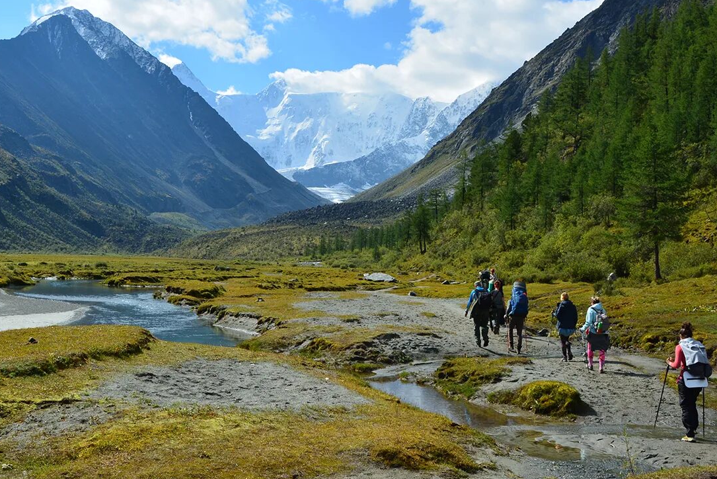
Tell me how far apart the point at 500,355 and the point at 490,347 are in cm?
331

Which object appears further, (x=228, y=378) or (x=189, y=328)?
(x=189, y=328)

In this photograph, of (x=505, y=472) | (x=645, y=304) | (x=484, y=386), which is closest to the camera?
(x=505, y=472)

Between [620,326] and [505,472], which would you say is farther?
[620,326]

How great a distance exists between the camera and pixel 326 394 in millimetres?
24111

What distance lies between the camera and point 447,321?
4939 cm

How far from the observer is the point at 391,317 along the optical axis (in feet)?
166

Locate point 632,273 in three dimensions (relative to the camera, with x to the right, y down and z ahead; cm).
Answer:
(2967, 383, 6543)

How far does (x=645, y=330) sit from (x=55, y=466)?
36.1 metres

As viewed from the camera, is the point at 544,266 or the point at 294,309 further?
the point at 544,266

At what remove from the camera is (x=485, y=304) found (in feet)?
117

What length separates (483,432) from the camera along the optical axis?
837 inches

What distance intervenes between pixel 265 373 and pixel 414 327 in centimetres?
1843

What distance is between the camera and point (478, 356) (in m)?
34.7

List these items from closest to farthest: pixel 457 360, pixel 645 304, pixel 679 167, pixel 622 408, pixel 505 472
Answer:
pixel 505 472 → pixel 622 408 → pixel 457 360 → pixel 645 304 → pixel 679 167

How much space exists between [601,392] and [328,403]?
12.0m

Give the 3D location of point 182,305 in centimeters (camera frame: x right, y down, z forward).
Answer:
(-2313, 874, 7301)

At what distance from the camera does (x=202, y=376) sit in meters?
26.0

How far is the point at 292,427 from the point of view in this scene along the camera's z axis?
18.3m

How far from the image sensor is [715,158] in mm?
80305

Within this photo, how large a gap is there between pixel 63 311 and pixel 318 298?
29.1m

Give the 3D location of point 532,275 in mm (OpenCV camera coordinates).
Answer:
(23091, 4946, 79064)

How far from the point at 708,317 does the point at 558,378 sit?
17335 mm
